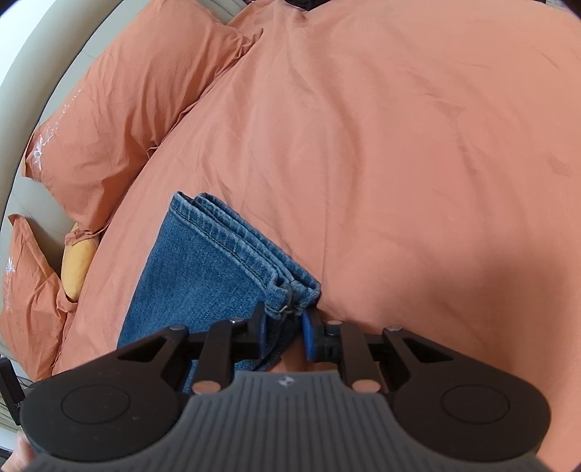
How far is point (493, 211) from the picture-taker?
0.373 ft

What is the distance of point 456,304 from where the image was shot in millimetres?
114

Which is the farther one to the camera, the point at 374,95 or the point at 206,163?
the point at 206,163

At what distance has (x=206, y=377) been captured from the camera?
0.199 feet

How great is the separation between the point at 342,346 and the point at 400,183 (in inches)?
4.52

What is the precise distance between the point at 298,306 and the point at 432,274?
72mm

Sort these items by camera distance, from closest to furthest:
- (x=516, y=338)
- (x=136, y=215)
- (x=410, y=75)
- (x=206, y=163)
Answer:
(x=516, y=338) → (x=410, y=75) → (x=206, y=163) → (x=136, y=215)

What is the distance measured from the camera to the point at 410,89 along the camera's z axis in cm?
17.0

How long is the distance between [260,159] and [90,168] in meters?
0.530

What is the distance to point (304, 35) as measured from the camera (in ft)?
1.029

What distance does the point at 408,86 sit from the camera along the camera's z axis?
172 millimetres

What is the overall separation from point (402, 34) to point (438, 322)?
278 millimetres

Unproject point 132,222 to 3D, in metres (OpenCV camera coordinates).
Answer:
(-0.279, -0.049, 0.410)

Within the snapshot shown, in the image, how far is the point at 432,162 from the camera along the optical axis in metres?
0.144

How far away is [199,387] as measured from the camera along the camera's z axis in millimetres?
57

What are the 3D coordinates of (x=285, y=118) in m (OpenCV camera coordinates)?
(-0.007, -0.134, 0.250)

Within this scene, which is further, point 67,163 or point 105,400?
point 67,163

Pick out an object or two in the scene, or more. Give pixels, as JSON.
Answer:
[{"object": "stacked leg hems", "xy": [232, 236]}]
